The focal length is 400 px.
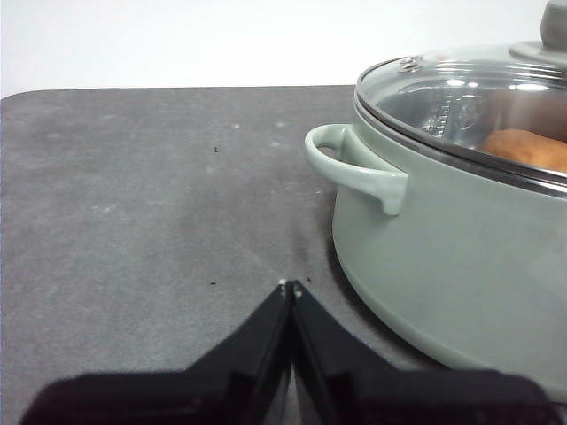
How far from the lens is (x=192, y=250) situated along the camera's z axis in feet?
1.100

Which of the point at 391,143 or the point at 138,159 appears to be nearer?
the point at 391,143

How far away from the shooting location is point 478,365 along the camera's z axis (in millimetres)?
205

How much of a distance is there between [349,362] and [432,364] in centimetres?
19.0

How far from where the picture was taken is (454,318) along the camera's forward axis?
202 millimetres

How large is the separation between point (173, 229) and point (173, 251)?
32 mm

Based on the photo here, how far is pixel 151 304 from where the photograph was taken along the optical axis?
0.930ft

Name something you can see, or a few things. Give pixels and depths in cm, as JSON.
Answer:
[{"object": "potato", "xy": [530, 148], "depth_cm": 26.1}]

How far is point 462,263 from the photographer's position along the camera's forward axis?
18.8cm

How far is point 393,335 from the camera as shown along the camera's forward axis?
0.864 feet

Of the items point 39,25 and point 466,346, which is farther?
point 39,25

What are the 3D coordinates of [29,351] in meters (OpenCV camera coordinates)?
(-0.161, 0.086, 0.249)

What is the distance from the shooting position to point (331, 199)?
407mm

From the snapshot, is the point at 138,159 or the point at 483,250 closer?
the point at 483,250

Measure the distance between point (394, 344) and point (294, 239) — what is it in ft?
0.418

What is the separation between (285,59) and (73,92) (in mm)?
370

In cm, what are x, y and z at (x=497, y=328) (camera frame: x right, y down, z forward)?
(9.7, 5.4, 19.0)

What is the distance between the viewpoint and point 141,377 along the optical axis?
57 millimetres
